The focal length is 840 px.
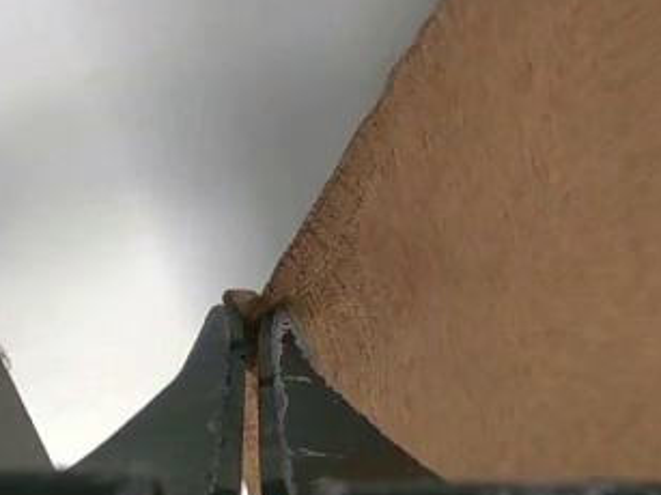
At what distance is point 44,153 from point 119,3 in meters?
0.046

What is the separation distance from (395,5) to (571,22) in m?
0.056

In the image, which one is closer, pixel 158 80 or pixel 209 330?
pixel 209 330

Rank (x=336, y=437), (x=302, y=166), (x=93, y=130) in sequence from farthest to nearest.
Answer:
(x=302, y=166), (x=93, y=130), (x=336, y=437)

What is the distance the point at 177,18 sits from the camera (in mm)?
222

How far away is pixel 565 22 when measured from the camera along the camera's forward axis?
0.257 meters

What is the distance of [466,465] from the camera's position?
0.326 meters

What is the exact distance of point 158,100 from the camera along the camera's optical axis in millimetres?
230

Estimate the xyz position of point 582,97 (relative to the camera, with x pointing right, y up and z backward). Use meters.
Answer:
(0.078, 0.047, -0.271)

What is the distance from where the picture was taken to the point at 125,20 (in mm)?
218

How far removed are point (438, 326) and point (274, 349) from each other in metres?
0.177

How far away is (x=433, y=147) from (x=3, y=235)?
12.9 centimetres

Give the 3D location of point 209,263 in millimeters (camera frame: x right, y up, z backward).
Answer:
(-37, -4, -259)

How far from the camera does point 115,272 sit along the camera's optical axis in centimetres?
25.0

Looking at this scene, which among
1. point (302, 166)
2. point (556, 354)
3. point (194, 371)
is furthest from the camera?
point (556, 354)

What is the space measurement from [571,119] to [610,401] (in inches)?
4.81

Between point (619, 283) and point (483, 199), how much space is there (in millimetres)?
69

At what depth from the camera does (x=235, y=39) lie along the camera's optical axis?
0.757 ft

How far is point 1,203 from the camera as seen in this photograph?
8.99 inches

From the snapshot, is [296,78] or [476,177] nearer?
[296,78]

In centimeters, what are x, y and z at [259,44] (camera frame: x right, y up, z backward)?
(-2.0, 5.7, -23.3)

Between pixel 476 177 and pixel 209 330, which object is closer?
pixel 209 330

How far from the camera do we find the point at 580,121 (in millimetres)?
275
